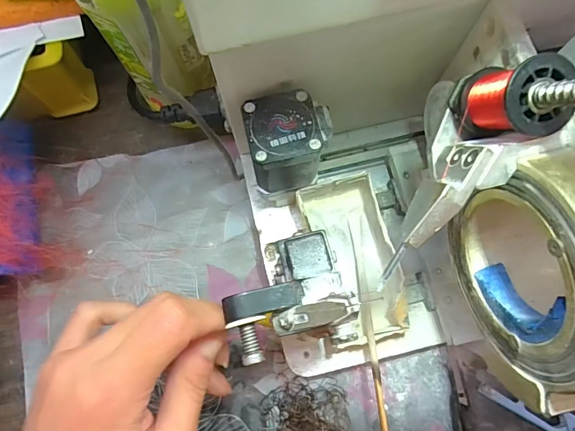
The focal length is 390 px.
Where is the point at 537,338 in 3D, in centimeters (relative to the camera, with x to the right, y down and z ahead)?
(9.9, 4.9, 15.5)

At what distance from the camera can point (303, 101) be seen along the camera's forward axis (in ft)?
0.74

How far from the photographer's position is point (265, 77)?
0.23 meters

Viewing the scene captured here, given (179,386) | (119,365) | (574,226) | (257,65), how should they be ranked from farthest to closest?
(257,65) > (179,386) > (119,365) > (574,226)

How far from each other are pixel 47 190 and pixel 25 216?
0.05 meters

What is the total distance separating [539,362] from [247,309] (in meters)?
0.12

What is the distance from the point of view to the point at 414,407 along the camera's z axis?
11.25 inches

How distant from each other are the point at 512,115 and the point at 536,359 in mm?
98

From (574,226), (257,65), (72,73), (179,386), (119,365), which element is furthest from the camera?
(72,73)

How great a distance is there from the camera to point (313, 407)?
28.4 centimetres

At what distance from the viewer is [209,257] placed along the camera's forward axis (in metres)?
0.32

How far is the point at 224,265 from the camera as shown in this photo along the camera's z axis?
31.7 centimetres

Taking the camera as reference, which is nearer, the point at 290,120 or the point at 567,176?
the point at 567,176

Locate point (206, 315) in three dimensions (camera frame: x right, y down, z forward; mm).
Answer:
(-35, 43, 167)

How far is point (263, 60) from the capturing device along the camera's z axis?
22.1 centimetres

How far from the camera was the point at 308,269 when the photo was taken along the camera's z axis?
0.18 meters

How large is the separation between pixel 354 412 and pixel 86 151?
305mm

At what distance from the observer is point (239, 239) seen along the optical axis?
1.051 ft

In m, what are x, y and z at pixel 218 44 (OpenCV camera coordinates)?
(-0.024, -0.060, 0.136)

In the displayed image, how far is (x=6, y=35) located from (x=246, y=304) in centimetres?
26.7

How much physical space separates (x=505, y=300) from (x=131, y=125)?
316mm

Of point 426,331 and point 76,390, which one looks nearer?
point 76,390

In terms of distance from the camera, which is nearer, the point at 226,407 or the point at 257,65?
the point at 257,65
